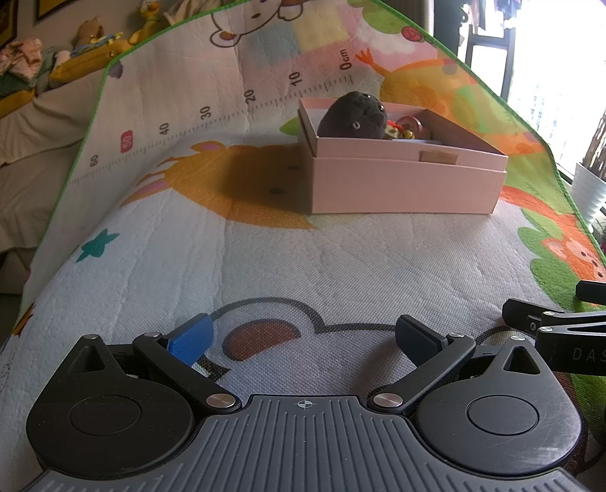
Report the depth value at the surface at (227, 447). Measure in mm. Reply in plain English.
About 43 mm from the camera.

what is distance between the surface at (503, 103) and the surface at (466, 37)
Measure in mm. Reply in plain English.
roughly 3052 mm

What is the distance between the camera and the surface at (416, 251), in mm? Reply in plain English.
Close to 210 mm.

